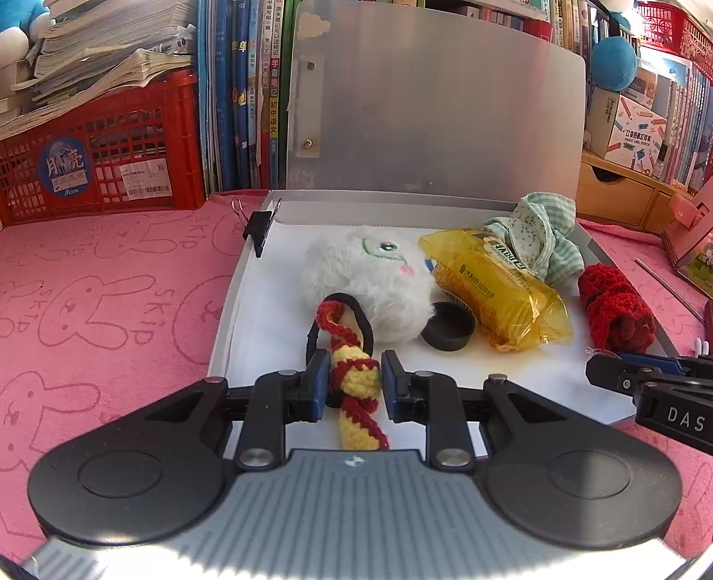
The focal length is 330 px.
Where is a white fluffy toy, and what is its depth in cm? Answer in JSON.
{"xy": [370, 264], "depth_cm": 19.0}
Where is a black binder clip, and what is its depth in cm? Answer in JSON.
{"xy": [258, 224], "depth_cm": 22.5}
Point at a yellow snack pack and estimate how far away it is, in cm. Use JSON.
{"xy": [518, 311], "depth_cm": 16.8}
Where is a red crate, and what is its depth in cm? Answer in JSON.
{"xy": [149, 123], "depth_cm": 25.4}
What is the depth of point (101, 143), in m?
0.26
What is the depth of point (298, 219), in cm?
28.2
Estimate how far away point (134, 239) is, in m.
0.26
